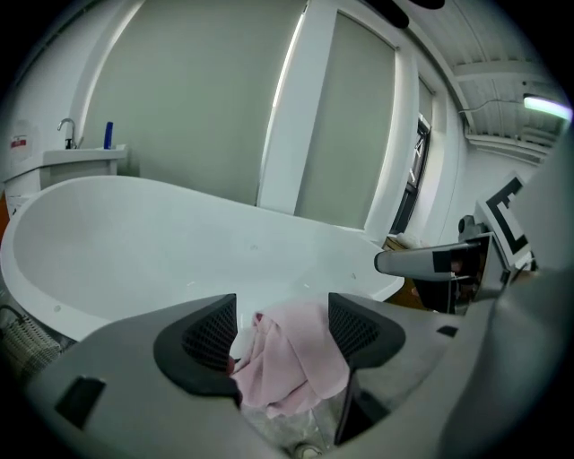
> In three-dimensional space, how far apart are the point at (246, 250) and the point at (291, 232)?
About 272 mm.
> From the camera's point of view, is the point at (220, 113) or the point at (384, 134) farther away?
The point at (384, 134) is farther.
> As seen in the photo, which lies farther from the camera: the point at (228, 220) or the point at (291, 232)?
the point at (291, 232)
